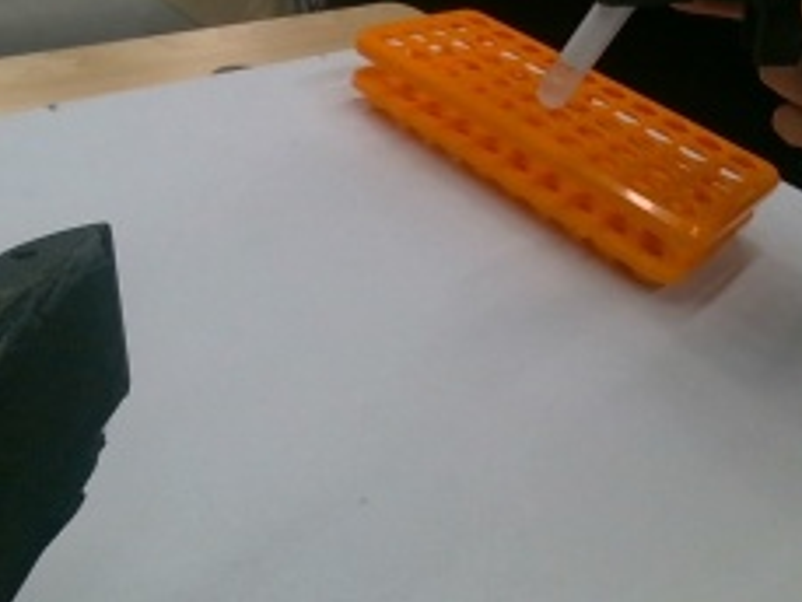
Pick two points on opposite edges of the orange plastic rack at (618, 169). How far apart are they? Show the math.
True size ≈ 24.1 cm
Opposite edges: (363, 39), (731, 234)
Size in pixels = sqrt((731 - 363)^2 + (234 - 39)^2) = 416 px
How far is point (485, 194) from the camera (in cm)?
44.1
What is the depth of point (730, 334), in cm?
38.6
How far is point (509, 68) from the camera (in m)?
0.477
